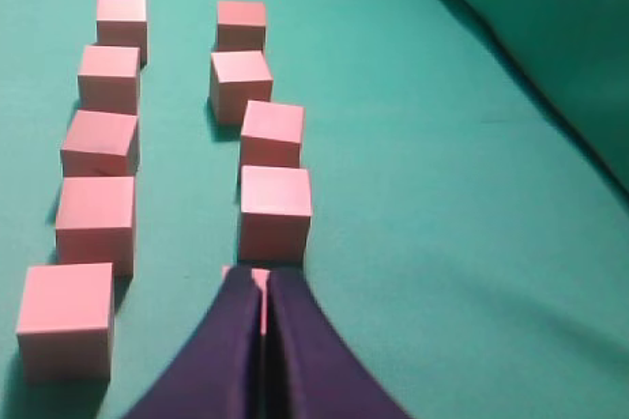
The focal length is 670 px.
Quick check: width of the pink cube located at x=64, y=331 (cm)?

About 3.1 cm.

Which would the camera see as farther away: the paler cube located at x=277, y=193 or the pink cube located at x=64, y=331?

The paler cube is further away.

